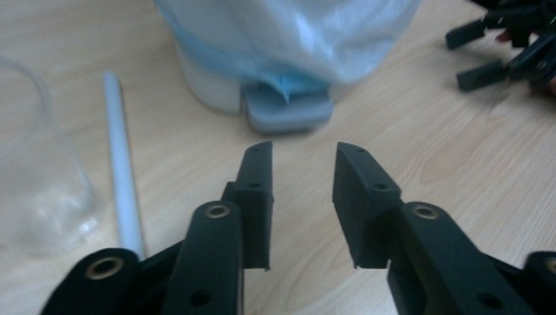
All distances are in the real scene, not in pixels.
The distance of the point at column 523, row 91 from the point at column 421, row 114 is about six inches.
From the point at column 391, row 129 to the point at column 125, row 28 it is twelve inches.
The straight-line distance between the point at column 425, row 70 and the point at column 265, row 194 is thirteen inches.
